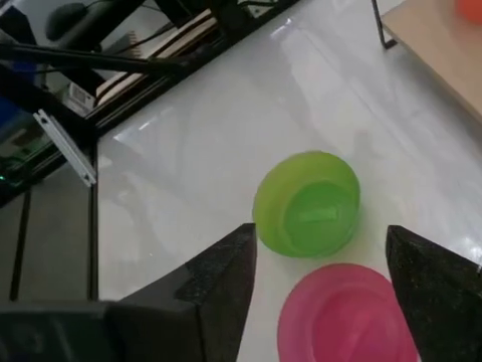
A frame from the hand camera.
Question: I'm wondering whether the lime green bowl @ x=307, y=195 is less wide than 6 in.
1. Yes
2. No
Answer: 1

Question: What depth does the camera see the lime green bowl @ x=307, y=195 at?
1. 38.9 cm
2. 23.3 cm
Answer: 1

